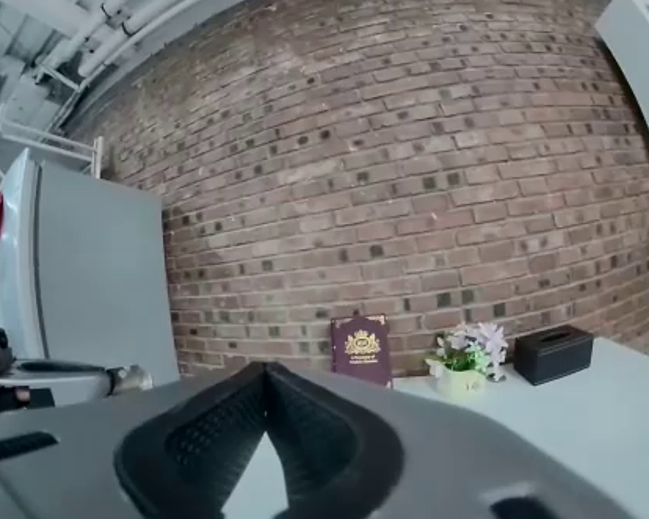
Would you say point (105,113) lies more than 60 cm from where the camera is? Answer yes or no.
yes

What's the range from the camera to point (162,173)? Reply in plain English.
Measured from the camera, point (162,173) is 88.1 cm away.

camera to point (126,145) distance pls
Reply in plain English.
The camera sees point (126,145) at a depth of 93.2 cm.

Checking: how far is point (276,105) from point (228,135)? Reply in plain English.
A straight line from point (276,105) to point (228,135) would be 23.0 cm long.

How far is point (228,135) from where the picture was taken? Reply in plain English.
From the viewpoint of this photo, point (228,135) is 82.2 cm away.

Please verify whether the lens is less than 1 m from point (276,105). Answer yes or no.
yes

